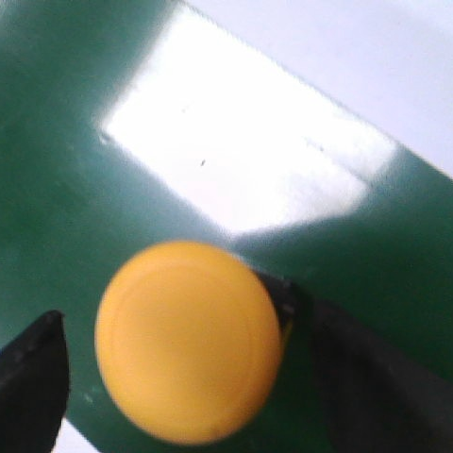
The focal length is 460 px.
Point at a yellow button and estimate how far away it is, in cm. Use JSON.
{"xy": [188, 337], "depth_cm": 10.2}
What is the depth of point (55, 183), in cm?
18.5
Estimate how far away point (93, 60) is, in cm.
18.5
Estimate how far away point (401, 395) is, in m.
0.07
